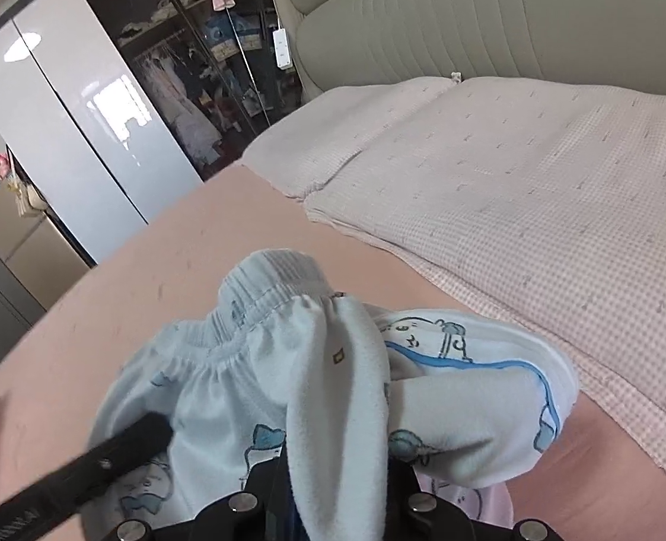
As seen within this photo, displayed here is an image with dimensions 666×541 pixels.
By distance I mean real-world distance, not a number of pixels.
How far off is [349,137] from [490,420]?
59.6 cm

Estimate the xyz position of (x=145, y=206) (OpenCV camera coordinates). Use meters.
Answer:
(-0.958, -0.365, 1.708)

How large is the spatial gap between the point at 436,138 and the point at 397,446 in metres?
0.45

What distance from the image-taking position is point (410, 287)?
33.7 centimetres

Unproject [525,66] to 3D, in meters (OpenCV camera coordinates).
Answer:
(0.284, -0.325, 0.437)

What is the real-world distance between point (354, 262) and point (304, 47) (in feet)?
3.16

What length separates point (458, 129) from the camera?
444mm

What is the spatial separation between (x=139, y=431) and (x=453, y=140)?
44.7 cm

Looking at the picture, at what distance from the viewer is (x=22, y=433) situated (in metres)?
0.46

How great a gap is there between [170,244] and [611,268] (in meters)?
0.81

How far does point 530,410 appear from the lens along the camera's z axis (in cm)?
8.3

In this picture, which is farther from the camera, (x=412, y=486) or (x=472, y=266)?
(x=472, y=266)

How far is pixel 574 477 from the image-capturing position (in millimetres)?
147

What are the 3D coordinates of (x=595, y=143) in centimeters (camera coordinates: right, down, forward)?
(25.9, -14.2, 28.4)

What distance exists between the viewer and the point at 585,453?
15.4cm

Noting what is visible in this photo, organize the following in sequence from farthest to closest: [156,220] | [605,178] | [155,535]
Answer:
[156,220] → [605,178] → [155,535]

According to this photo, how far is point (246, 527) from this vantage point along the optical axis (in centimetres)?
6.2

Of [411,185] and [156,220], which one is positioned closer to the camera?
[411,185]

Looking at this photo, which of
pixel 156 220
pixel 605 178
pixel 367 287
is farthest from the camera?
pixel 156 220

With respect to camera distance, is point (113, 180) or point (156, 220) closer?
point (156, 220)

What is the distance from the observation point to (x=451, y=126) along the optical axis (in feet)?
1.50

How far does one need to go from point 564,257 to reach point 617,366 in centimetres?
8.8

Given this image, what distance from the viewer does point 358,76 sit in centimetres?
87.8
